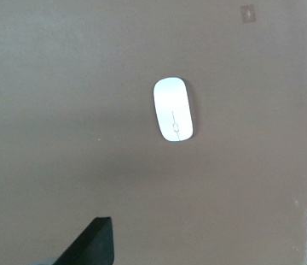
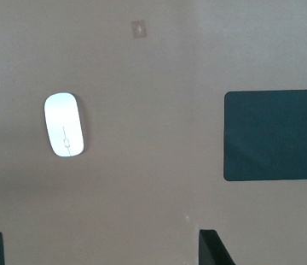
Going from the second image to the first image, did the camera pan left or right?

left

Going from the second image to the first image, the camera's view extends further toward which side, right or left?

left

